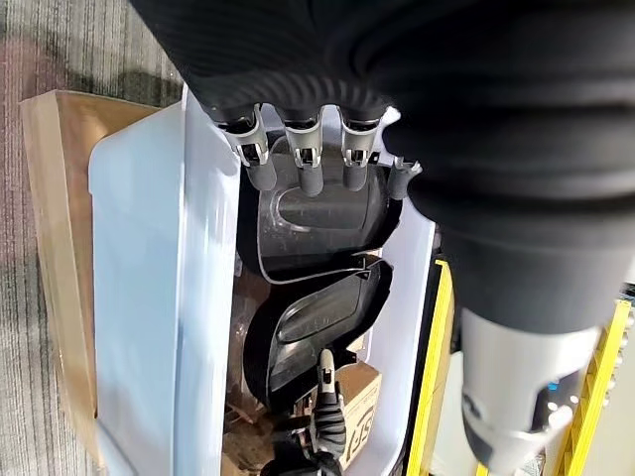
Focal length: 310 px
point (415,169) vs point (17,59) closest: Point (415,169)
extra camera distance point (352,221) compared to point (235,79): 322 millimeters
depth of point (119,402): 316 millimeters
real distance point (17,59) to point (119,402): 488 millimeters
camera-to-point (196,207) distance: 166 millimeters
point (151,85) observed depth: 547 millimeters
